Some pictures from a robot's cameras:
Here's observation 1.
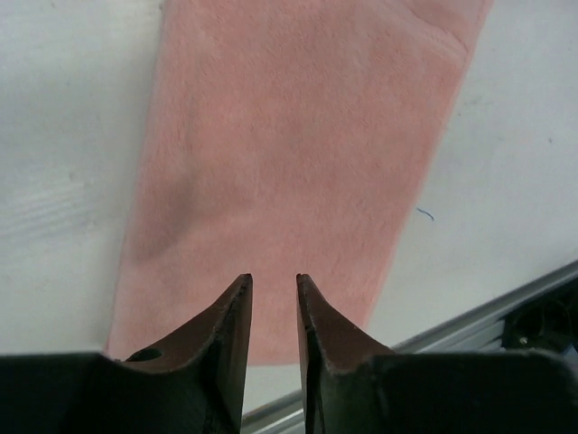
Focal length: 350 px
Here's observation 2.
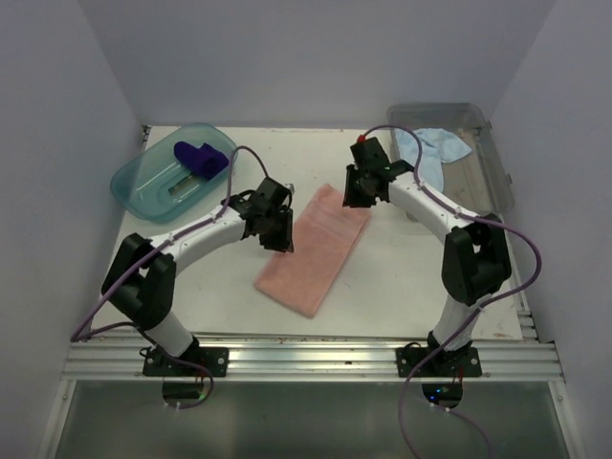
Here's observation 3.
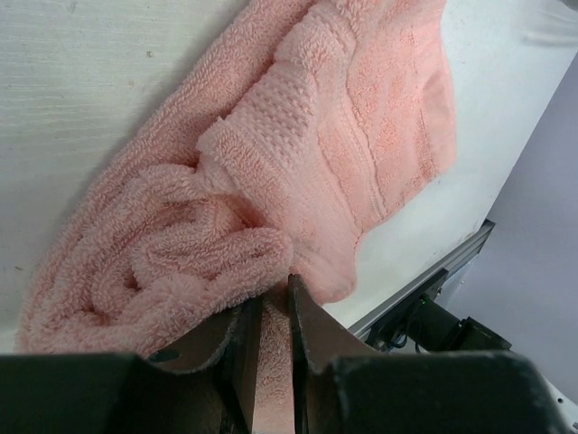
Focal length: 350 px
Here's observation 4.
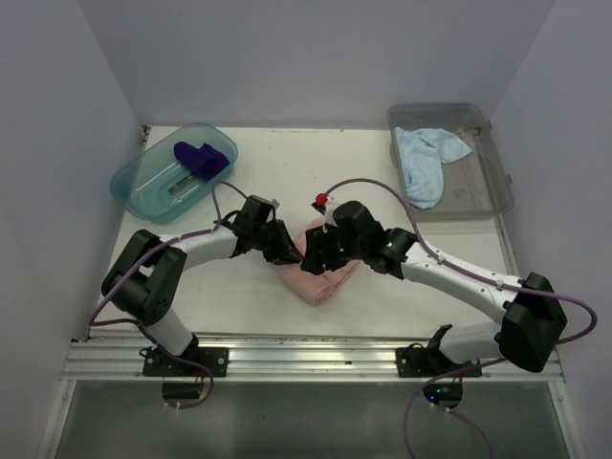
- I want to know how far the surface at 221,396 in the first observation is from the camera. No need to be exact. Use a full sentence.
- The camera is separated from the surface at 221,396 in the first observation by 8 cm.
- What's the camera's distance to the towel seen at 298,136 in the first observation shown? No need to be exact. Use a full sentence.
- Seen from the camera, the towel seen at 298,136 in the first observation shown lies at a depth of 21 cm.
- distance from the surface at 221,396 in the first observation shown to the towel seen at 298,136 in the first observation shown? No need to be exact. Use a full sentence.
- The real-world distance between the surface at 221,396 in the first observation shown and the towel seen at 298,136 in the first observation shown is approximately 16 cm.
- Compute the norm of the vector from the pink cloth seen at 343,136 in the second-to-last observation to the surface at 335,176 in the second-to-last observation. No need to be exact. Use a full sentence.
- The real-world distance between the pink cloth seen at 343,136 in the second-to-last observation and the surface at 335,176 in the second-to-last observation is approximately 2 cm.
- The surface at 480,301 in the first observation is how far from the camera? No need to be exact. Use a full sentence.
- From the lens, the surface at 480,301 in the first observation is about 36 cm away.
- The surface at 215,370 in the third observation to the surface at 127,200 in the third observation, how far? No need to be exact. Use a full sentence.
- The surface at 215,370 in the third observation and the surface at 127,200 in the third observation sit about 8 cm from each other.
